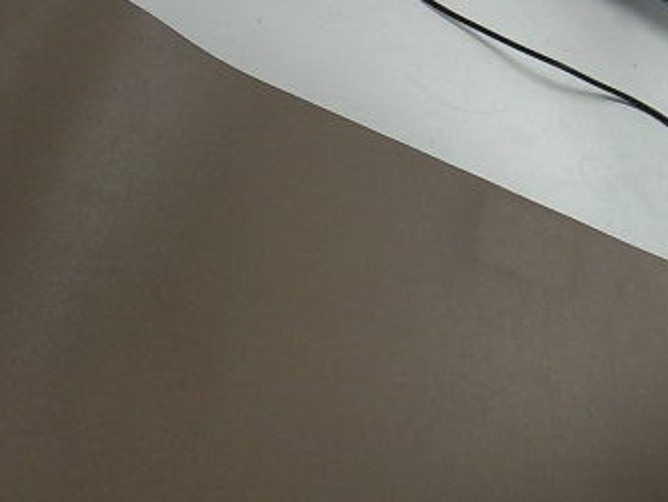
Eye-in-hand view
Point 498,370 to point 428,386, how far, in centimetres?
~2.8 cm
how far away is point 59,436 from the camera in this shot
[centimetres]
The depth is 27.4 cm.
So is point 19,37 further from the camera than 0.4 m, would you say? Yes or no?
No.
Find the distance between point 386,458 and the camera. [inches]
Maybe 11.8 in.
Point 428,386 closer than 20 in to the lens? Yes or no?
Yes.
